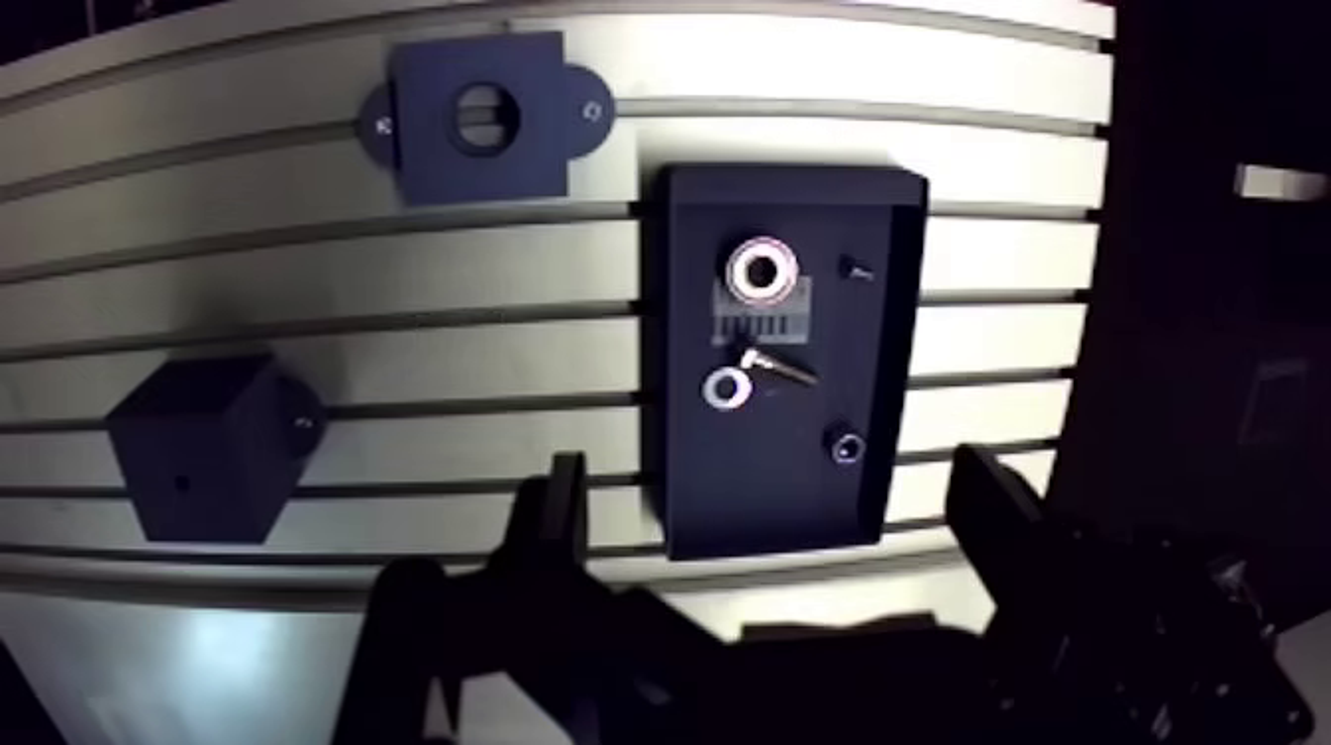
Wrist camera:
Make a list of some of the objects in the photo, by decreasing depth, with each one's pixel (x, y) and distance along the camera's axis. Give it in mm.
black box: [797, 468], 420 mm
metal nut: [844, 446], 410 mm
metal bearing ring: [723, 389], 394 mm
silver bolt: [753, 357], 373 mm
metal bearing ring: [761, 272], 368 mm
black block with hole: [504, 115], 337 mm
black block with hole: [210, 450], 316 mm

